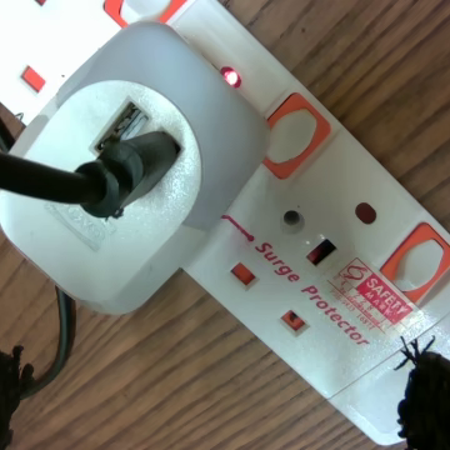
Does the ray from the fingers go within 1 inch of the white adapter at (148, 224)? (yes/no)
No.

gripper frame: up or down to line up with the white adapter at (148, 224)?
Up.

